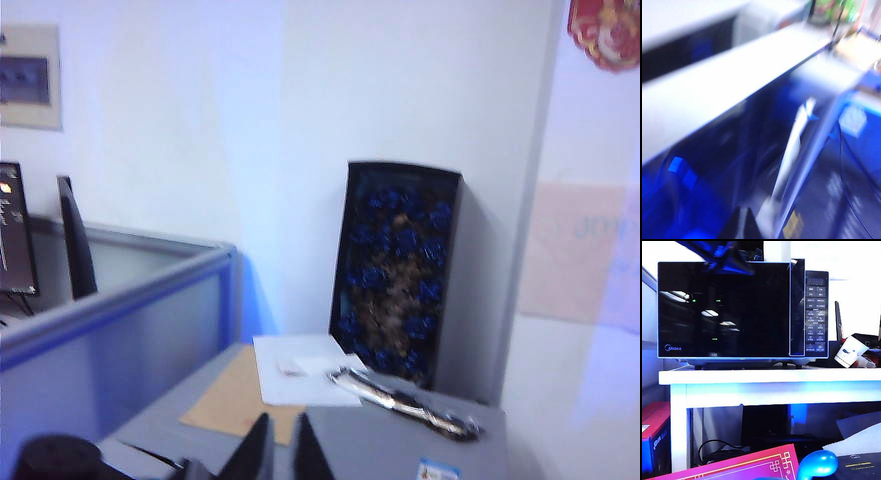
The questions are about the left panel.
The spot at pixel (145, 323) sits 32.0 in from the camera.
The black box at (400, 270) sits 35.0 in from the camera.
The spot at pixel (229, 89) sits 40.5 in from the camera.
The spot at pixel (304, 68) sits 38.0 in from the camera.
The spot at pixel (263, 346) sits 30.9 in from the camera.
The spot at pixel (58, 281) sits 50.6 in from the camera.
